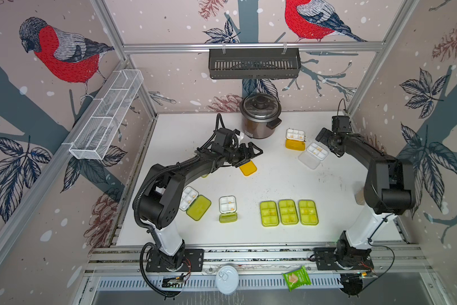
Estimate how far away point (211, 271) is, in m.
0.730
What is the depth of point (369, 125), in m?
1.089
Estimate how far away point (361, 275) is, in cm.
71.8
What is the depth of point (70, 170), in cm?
69.1
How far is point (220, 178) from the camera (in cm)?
96.5
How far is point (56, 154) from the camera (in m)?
0.617
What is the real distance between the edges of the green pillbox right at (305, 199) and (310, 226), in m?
0.104
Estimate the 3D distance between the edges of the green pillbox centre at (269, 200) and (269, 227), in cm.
10.4
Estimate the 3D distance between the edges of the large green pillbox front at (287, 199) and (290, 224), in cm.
9.9
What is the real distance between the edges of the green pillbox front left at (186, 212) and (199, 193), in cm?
9.0
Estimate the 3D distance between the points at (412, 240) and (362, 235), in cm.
42.9
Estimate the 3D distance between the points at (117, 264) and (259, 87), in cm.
101.0
